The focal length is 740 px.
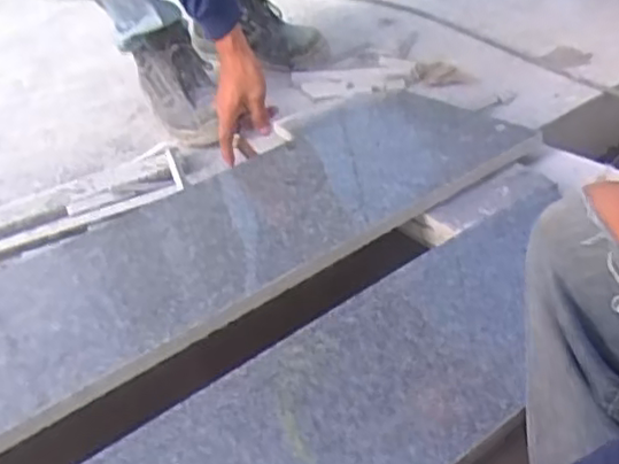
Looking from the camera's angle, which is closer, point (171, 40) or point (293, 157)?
point (293, 157)

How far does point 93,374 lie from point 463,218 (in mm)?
416

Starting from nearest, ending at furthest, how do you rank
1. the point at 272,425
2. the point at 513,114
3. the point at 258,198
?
the point at 272,425
the point at 258,198
the point at 513,114

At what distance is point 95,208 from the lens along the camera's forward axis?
1.083 metres

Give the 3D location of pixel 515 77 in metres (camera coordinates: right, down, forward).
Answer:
(0.365, -0.273, 1.264)

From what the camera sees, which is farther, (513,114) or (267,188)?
(513,114)

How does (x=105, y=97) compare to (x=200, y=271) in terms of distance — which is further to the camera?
(x=105, y=97)

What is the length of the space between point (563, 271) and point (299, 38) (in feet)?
3.291

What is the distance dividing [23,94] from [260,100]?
67.7 cm

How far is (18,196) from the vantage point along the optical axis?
45.34 inches

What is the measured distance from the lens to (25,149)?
4.274ft

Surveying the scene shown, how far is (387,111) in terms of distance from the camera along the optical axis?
1046 millimetres

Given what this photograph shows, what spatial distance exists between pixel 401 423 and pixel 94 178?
2.333ft

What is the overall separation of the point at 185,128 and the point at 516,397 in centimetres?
76.6

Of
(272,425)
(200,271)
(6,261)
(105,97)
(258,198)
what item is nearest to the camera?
(272,425)

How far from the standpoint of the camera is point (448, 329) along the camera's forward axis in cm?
66.9

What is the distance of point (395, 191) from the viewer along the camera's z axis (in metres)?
0.864

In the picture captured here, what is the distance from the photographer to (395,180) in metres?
0.883

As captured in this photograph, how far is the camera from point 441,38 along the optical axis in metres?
1.417

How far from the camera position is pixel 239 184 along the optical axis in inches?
37.78

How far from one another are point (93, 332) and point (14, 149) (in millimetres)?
655

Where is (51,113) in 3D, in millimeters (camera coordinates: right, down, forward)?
(-461, -216, 1424)

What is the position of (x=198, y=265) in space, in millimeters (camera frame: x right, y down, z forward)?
(-116, 37, 820)
